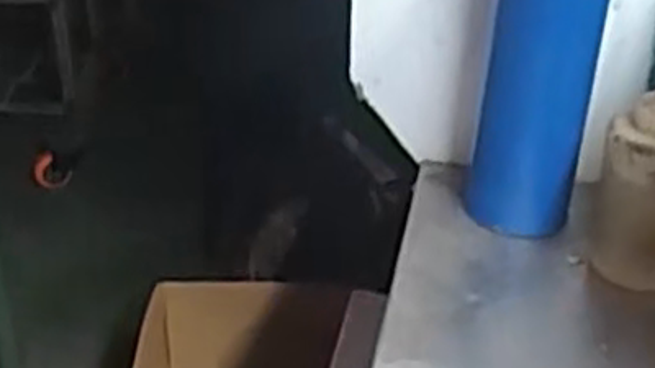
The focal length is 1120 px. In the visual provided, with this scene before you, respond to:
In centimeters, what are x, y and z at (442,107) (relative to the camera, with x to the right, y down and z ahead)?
(7.7, -5.2, 76.2)

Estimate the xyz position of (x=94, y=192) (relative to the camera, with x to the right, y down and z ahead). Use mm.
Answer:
(-413, 15, 1947)

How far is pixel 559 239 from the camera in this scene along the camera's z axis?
2.335 ft

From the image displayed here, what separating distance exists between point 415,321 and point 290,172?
95.3cm

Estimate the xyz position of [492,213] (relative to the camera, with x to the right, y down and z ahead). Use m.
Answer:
(0.103, 0.018, 0.719)

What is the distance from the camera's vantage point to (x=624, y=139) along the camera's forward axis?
63.3 cm

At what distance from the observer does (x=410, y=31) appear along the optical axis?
2.413 ft

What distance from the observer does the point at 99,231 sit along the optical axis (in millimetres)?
1958

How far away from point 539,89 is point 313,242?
0.928 m

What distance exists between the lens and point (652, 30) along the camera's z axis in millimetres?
704

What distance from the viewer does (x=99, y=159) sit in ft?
6.393

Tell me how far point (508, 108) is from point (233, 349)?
681mm

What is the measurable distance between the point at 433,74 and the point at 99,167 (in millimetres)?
1283

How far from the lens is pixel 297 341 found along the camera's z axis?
1.280 m

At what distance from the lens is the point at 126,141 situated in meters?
1.902

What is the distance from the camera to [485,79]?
69.6 centimetres
